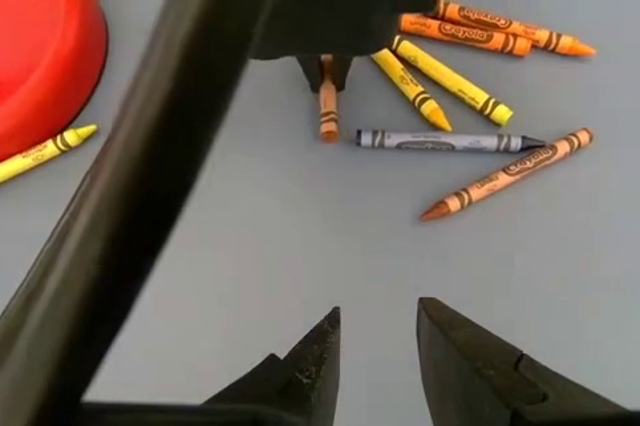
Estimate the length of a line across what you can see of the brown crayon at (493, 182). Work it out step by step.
Actual size ≈ 9.2 cm
Opposite edges: (421, 219), (592, 133)
Size in pixels = √((592 - 421)² + (219 - 133)²) = 191 px
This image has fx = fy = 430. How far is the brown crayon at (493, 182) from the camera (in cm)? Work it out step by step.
Distance = focal length · actual size / size in pixels = 430 · 9.2 / 191 = 20.7 cm
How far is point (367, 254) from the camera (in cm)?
20.0
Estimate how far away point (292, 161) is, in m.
0.21
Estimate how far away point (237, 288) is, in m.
0.20
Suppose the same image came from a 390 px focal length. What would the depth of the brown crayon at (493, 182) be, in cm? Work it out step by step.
Distance = focal length · actual size / size in pixels = 390 · 9.2 / 191 = 18.8 cm
